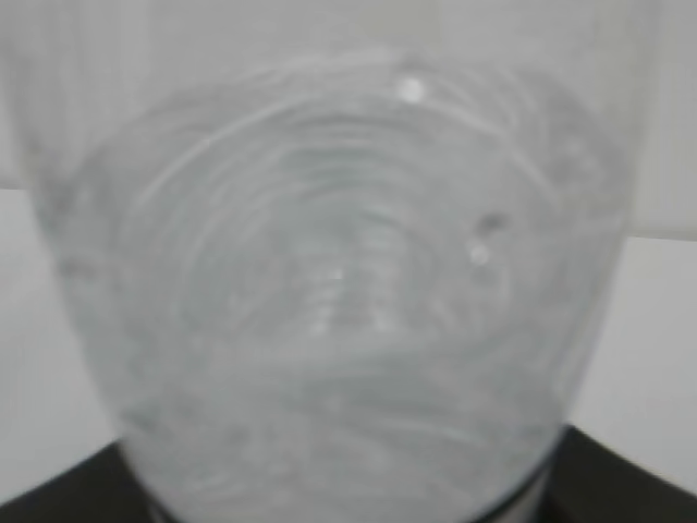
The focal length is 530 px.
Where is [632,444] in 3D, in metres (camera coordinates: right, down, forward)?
(0.137, 0.098, 0.263)

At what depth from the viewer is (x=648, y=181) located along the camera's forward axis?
41.4cm

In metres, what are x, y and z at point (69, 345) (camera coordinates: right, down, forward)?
(-0.180, 0.066, 0.344)

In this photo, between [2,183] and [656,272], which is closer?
[656,272]

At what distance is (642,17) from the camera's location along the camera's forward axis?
35.6 cm

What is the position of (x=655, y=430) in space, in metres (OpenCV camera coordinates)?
(0.151, 0.094, 0.268)

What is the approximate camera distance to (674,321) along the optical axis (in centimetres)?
33.0

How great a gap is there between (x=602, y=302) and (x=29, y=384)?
357mm

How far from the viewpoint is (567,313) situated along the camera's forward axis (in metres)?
0.340

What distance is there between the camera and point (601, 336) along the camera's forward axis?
1.061 feet

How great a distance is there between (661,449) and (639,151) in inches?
9.08

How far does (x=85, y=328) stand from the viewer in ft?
1.167

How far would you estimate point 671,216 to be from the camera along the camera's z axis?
425mm

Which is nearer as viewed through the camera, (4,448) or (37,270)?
(4,448)

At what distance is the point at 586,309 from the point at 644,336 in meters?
0.035

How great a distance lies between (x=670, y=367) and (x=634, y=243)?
0.124m

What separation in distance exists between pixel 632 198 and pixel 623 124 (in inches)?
2.46

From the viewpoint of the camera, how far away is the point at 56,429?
29.0 centimetres

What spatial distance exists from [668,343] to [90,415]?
1.085 feet

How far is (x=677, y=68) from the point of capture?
0.364 m

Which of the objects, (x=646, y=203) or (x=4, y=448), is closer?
(x=4, y=448)
